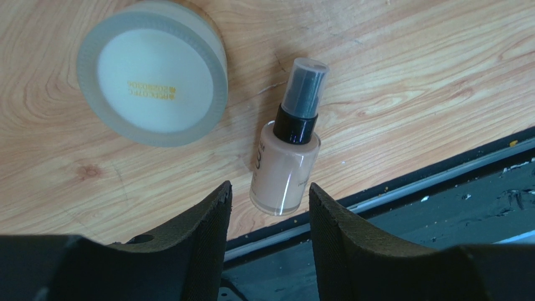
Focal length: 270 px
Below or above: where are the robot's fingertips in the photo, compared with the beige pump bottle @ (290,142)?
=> below
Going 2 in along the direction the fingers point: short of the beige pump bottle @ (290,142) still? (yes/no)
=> no
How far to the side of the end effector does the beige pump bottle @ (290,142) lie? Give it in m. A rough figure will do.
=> 0.01 m right
